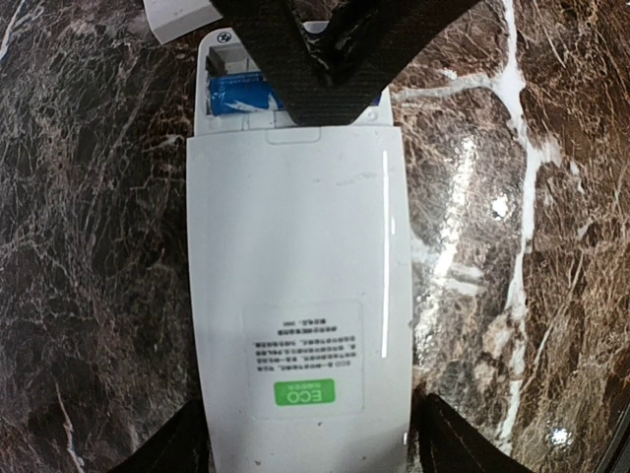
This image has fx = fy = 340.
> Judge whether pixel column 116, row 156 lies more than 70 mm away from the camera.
yes
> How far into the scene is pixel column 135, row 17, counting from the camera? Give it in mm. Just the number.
95
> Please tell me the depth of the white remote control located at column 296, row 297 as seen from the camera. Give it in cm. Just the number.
7.7
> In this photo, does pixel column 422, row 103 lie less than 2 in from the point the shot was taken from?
no
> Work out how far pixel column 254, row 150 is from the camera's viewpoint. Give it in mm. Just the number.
78
